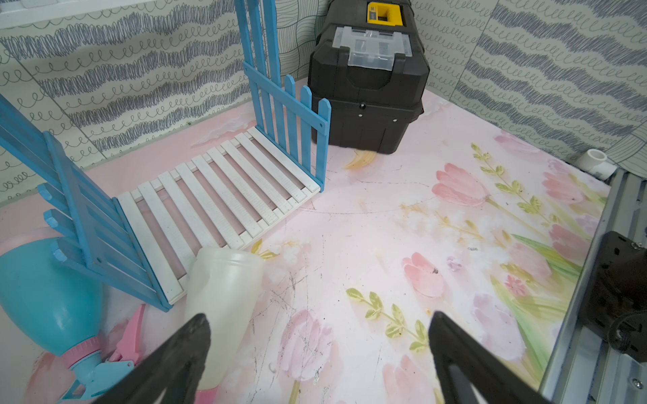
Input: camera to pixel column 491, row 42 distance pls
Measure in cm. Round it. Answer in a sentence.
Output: In this image, the depth of pixel column 491, row 42 is roughly 56 centimeters.
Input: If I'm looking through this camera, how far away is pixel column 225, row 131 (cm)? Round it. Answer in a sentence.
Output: From the look of it, pixel column 225, row 131 is 51 centimeters from the camera.
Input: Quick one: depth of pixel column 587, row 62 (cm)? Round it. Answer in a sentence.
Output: From where the picture was taken, pixel column 587, row 62 is about 46 centimeters away.
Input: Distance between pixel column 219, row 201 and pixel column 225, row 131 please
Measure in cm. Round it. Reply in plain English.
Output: Straight-line distance, pixel column 219, row 201 to pixel column 225, row 131: 19 centimeters.
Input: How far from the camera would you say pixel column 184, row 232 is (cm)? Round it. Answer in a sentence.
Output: Seen from the camera, pixel column 184, row 232 lies at a depth of 35 centimeters.
